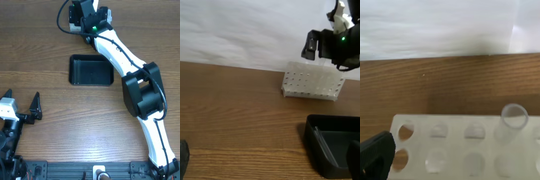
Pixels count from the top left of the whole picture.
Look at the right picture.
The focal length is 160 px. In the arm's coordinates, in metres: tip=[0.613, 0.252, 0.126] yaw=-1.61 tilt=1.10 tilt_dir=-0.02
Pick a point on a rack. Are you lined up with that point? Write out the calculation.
Rack: at (463, 149)
Going straight down, the gripper lands at: (479, 151)
Error right in the image ≈ -0.014 m
Error up in the image ≈ 0.000 m
Image right, in the arm's axes = (cos(yaw), sin(yaw)) = (cos(-1.61), sin(-1.61)) = (-0.039, -0.999)
Image up, in the arm's axes = (-sin(yaw), cos(yaw)) = (0.999, -0.039)
Move = error right * image right + error up * image up = -0.014 * (-0.039, -0.999) + 0.000 * (0.999, -0.039) = (0.001, 0.014) m
Goal = tip + move = (0.613, 0.252) + (0.001, 0.014) = (0.614, 0.266) m
Distance to move = sqrt(0.001^2 + 0.014^2) = 0.014 m
Lined up (within 0.02 m)? 0.014 < 0.02, so yes
